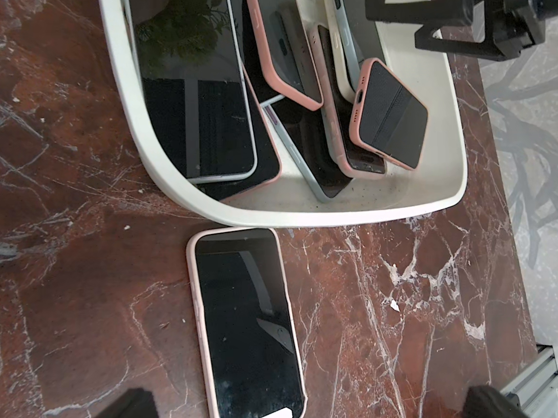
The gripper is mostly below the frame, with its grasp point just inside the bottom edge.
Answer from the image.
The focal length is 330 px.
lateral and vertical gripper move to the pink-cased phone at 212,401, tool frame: left by 3in and down by 4in
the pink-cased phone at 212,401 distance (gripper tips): 6in
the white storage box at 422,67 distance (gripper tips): 16in
